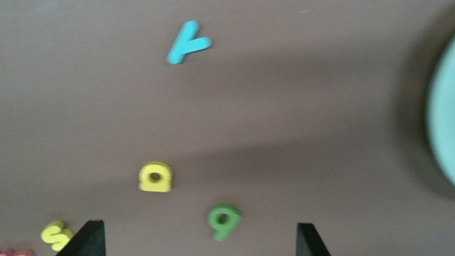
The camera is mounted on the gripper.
Forward gap along the gripper's pointing direction between gripper tips and the olive-green round letter @ [224, 220]?
124 mm.

Is the target, the yellow round letter @ [155, 177], left or right of where the fingers are?
Left.

Please estimate how far the yellow round letter @ [155, 177] lies ahead of the gripper tips along its pointing axis.
117 mm.

sideways offset the olive-green round letter @ [224, 220] vs gripper
12 mm to the right.

